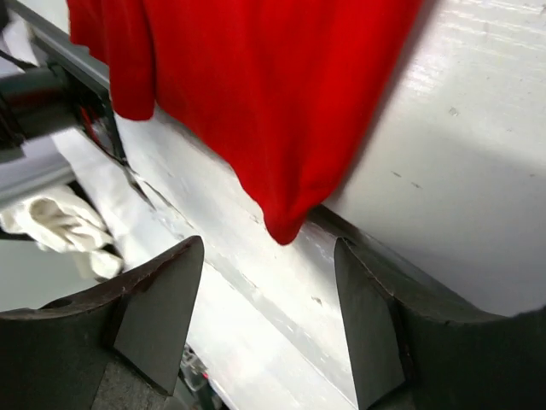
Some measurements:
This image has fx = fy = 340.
The estimated depth of the red shirt at pixel 281,102 from the camera is 0.128 m.
The camera is separated from the spot at 438,69 by 0.088 m.
Along the camera's viewing axis, the spot at 155,206 is 0.344 m out.
Seen from the camera, the spot at 191,26 lies at a depth of 0.151 m.
The depth of the metal rail at pixel 256,282 is 0.235 m.
The straight-line distance between the metal rail at pixel 256,282 and the red shirt at pixel 281,102 is 0.144 m.
Of the spot at 215,294 and the spot at 236,81, the one with the larger depth is the spot at 215,294.
